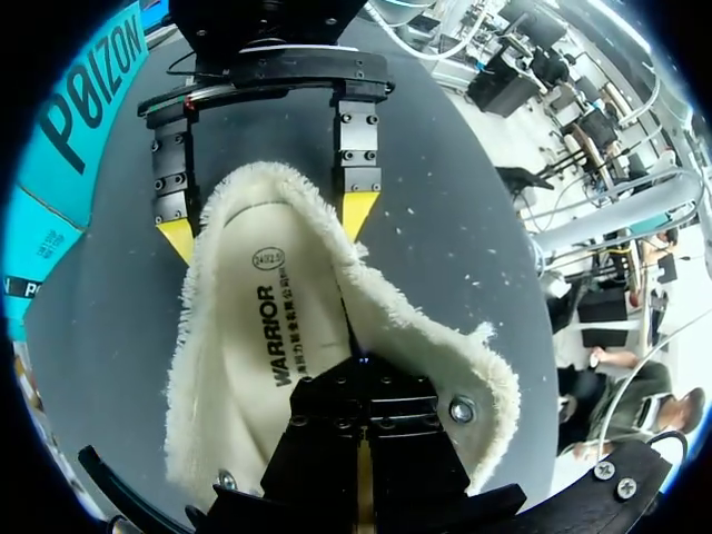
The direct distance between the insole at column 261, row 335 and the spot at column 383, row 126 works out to 19.4 centimetres.
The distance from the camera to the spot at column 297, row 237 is 11.6 centimetres.
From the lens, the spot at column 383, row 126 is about 18.3 centimetres away.
